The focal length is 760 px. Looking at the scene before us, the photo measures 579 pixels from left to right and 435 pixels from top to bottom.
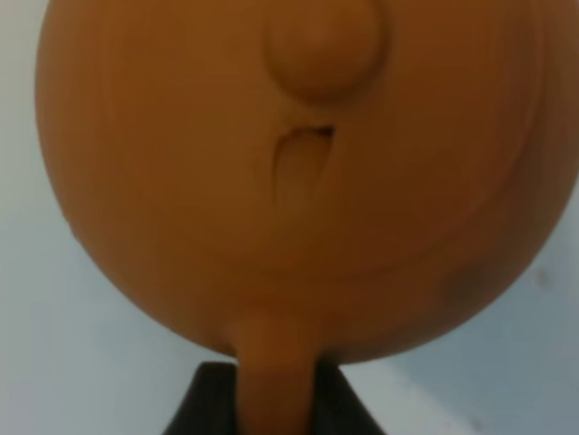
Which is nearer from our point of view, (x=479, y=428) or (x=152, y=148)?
(x=152, y=148)

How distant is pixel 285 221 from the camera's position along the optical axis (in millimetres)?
99

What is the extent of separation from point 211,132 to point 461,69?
0.034 metres

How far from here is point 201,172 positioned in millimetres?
99

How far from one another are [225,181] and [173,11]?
2.3cm

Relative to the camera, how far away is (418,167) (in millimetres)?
102

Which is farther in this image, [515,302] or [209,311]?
[515,302]

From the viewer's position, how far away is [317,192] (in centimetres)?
10.0

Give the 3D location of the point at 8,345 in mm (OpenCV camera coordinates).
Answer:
(-106, 48, 286)

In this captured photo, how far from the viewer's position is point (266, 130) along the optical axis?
0.099 metres

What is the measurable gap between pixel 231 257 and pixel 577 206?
0.360 ft

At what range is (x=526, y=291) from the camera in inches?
7.66

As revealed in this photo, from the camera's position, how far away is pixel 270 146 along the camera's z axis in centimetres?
9.9

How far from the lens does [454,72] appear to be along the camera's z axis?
10.2 cm

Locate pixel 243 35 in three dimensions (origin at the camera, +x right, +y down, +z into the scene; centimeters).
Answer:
(-0.6, -2.3, 9.8)

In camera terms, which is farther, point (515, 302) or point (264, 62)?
point (515, 302)

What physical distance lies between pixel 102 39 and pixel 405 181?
0.145 feet
